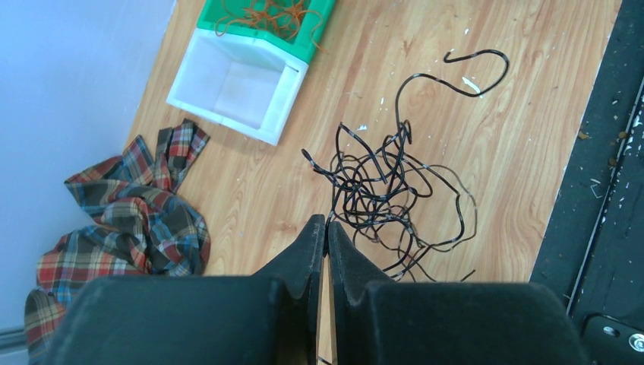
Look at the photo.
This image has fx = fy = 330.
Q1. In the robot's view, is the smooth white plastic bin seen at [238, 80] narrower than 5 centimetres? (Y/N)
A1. N

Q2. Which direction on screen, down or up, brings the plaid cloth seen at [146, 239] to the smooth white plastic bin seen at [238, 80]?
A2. up

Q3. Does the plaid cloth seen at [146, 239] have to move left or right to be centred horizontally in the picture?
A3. right

